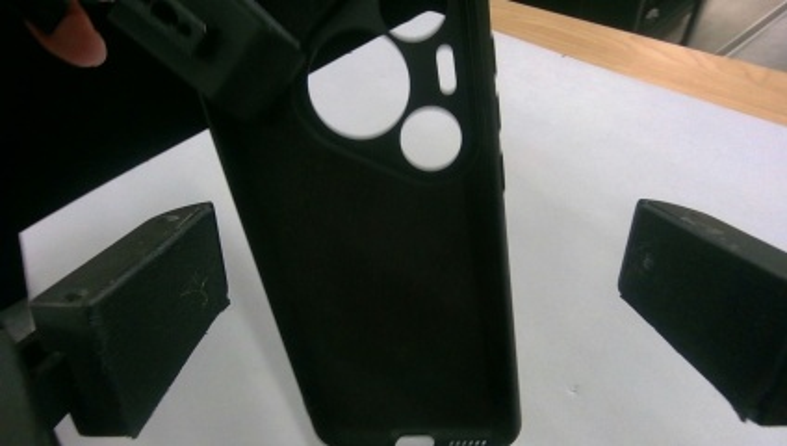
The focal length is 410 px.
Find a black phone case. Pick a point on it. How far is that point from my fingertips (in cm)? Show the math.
Where the fingertips would meet: pixel (424, 246), depth ≈ 11.2 cm
Black phone case: pixel (375, 235), depth ≈ 12.5 cm
Forward = object depth - fingertip depth = 12.5 - 11.2 = 1.3 cm
Right of the fingertips ≈ -1.4 cm
Down from the fingertips ≈ -0.3 cm
Total distance = √(forward² + right² + down²) = √(1.3² + (-1.4)² + (-0.3)²) = 1.9 cm
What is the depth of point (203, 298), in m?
0.082
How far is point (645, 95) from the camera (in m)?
0.332
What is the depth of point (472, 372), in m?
0.143
